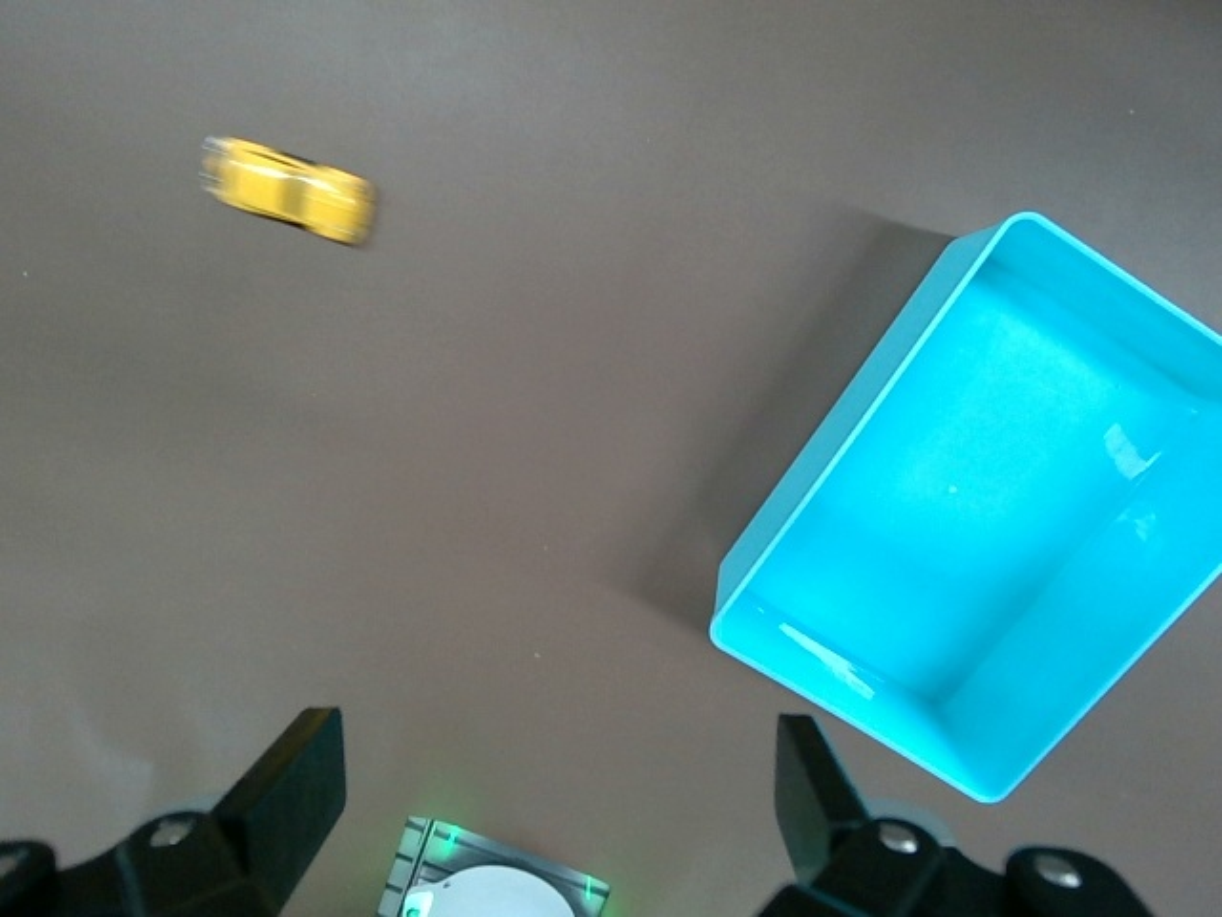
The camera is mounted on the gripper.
how long is the yellow beetle car at <260, 180>
Tell me briefly. Roughly 0.129 metres at its longest.
What would you say the width of the yellow beetle car at <260, 180> is? Answer in a sentence. I'd put it at 0.046 metres.
What depth would a depth sensor at the camera report for the yellow beetle car at <260, 180>? Tell me briefly. 0.528 metres from the camera.
